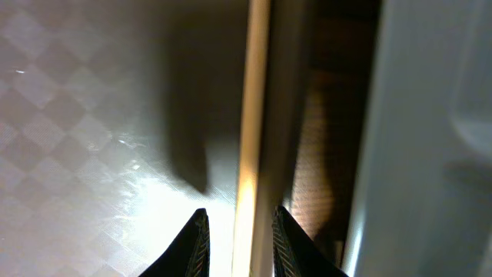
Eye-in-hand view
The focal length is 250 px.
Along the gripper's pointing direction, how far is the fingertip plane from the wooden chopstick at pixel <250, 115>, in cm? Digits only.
2.4

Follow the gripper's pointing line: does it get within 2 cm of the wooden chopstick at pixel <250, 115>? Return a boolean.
False

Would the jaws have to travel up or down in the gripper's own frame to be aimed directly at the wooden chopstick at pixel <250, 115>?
up

